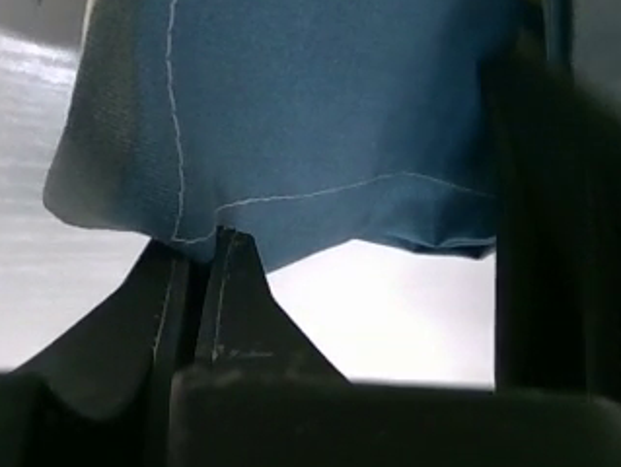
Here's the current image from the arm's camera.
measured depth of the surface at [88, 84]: 13.3 cm
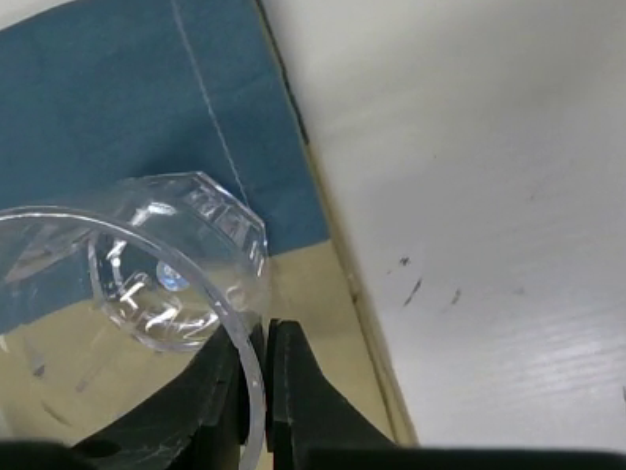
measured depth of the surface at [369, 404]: 22.0 cm
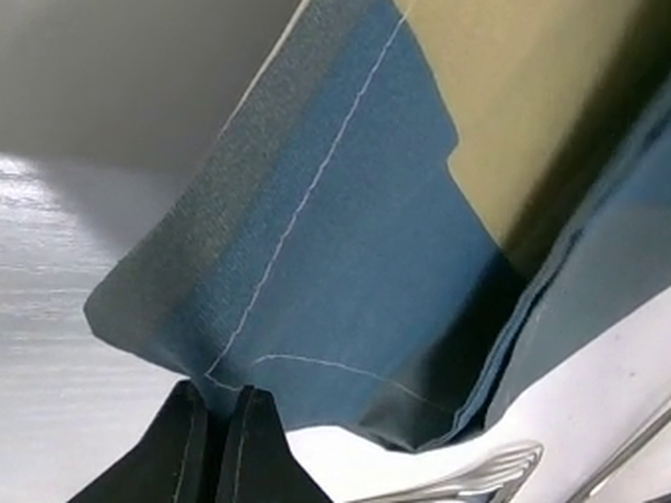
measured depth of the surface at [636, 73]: 23.9 cm
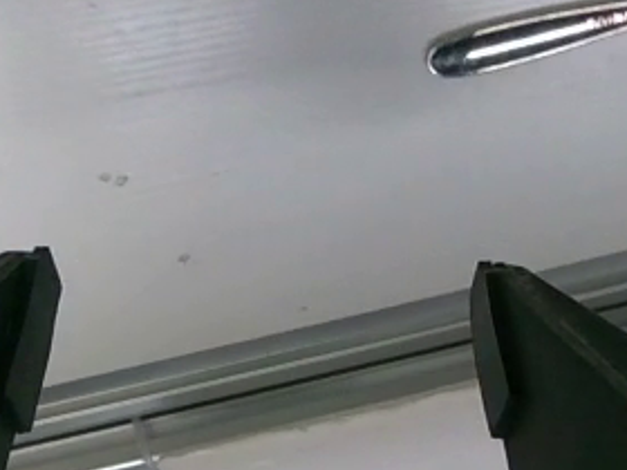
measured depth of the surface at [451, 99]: 28.5 cm
